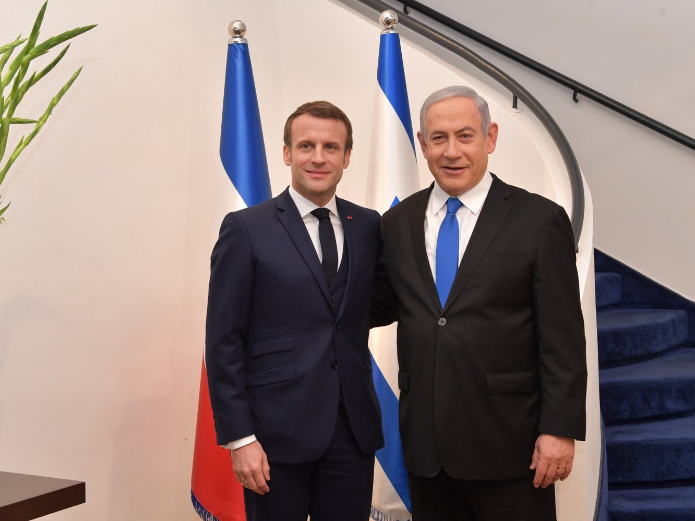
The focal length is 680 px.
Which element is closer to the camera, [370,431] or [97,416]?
[370,431]

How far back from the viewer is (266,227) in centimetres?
168

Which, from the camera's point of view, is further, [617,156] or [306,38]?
[617,156]

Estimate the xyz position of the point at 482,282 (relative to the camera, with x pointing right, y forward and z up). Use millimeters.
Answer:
(320, 1606, -52)

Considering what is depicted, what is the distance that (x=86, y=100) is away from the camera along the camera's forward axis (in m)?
2.42

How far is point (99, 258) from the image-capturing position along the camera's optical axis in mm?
2433

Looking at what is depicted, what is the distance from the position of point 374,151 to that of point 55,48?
1176 millimetres

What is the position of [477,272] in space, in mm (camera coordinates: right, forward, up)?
(310, 1617, -29)

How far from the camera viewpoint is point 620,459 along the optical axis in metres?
2.74

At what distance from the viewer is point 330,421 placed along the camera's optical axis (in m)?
1.61

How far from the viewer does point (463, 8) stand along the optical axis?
436 centimetres

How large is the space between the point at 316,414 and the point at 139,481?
1.26 m

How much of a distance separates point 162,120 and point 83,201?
0.50m

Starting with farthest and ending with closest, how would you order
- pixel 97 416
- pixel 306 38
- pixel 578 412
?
pixel 306 38, pixel 97 416, pixel 578 412

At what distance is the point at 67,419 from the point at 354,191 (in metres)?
1.56

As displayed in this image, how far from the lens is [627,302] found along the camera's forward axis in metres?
3.99

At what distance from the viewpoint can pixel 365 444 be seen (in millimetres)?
1649

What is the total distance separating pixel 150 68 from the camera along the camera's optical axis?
266 cm

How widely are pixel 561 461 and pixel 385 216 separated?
2.50ft

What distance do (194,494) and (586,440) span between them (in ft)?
4.52

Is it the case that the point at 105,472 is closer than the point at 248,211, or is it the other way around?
the point at 248,211

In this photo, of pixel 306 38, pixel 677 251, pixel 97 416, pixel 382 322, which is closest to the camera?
pixel 382 322

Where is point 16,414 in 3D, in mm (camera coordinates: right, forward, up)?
(-1033, 2155, -482)
